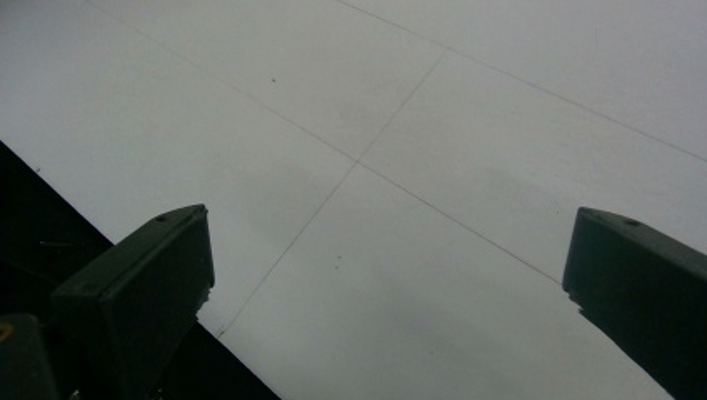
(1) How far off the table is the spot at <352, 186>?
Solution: Around 0.0 centimeters.
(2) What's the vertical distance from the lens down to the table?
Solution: Around 17.1 centimeters.
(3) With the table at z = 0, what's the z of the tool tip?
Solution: Around 6.4 centimeters.
